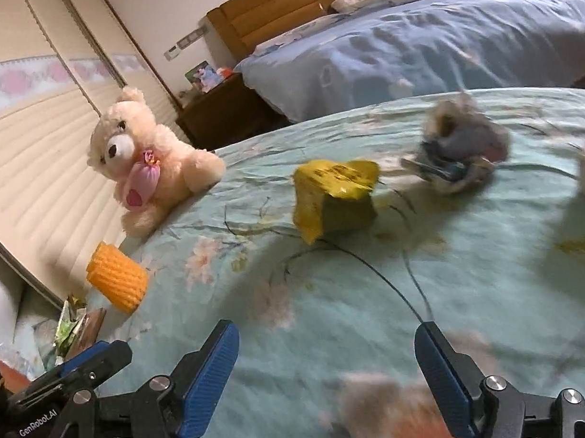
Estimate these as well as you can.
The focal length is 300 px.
1. If a plate must go to the left of both the crumpled grey-blue paper wad and the crumpled yellow wrapper in the image, which one must it go beside, the crumpled yellow wrapper or the crumpled grey-blue paper wad?
the crumpled yellow wrapper
2. Exchanging the crumpled yellow wrapper with the crumpled grey-blue paper wad, does the crumpled grey-blue paper wad travel toward the image's left or right side?
left
